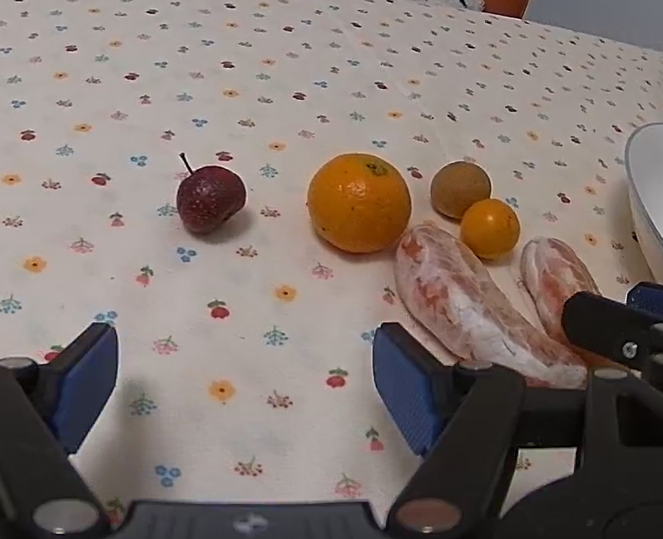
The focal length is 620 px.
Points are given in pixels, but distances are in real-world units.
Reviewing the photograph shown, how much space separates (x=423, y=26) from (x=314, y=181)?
0.27 meters

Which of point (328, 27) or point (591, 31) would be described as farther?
point (591, 31)

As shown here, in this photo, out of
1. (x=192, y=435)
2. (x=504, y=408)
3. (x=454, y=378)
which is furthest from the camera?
(x=192, y=435)

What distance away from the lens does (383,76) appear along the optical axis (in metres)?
0.36

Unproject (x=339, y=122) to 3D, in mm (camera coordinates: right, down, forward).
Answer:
(5, -74, 311)

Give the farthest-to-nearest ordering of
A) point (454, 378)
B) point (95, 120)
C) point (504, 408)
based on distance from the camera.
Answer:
1. point (95, 120)
2. point (454, 378)
3. point (504, 408)

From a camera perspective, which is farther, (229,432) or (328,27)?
(328,27)

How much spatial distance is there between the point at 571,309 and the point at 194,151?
0.17 metres

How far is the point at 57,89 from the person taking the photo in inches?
10.90

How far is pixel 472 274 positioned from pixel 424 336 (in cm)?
3.0

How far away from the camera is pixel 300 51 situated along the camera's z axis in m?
0.36

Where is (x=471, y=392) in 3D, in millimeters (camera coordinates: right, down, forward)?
(23, 21, 100)

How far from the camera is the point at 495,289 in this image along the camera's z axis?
0.23 m

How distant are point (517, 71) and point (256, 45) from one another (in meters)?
0.19

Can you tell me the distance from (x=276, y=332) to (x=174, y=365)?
0.04 meters

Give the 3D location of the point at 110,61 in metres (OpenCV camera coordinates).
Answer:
(-0.118, -0.111, 0.305)

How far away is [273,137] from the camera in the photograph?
0.29 metres

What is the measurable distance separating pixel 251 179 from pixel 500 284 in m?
0.12

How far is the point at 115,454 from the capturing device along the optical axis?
163mm

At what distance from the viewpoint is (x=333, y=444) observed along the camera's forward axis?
0.18 metres

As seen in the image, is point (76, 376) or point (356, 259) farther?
point (356, 259)

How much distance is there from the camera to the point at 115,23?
1.109ft

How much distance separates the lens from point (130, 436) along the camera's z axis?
16.8cm
